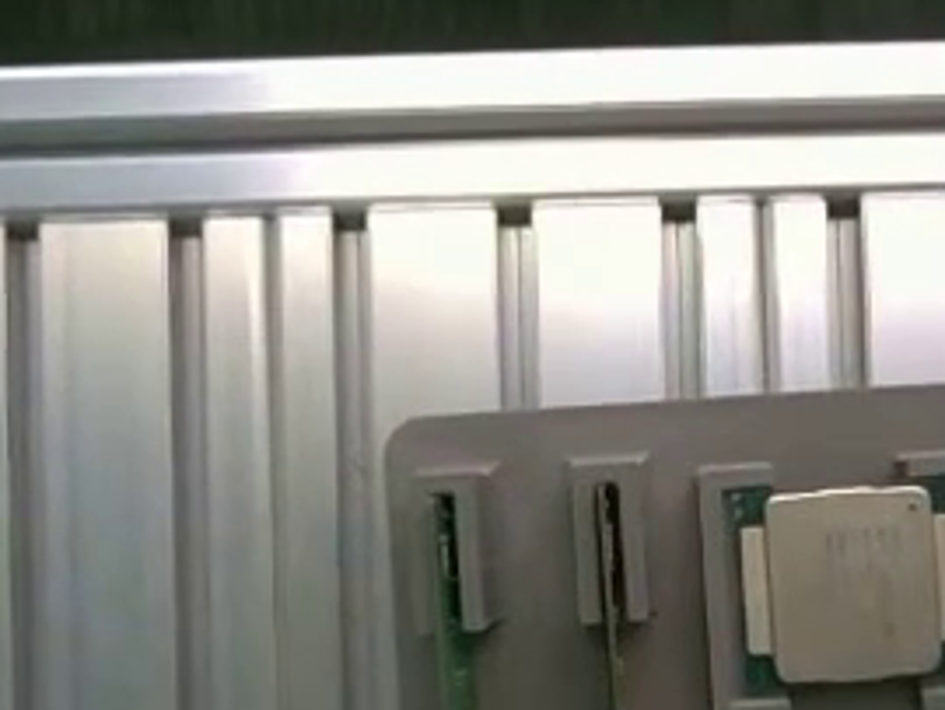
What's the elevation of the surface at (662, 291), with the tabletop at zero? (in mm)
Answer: 0
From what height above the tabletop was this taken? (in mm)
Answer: 331
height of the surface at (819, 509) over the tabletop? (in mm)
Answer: 21
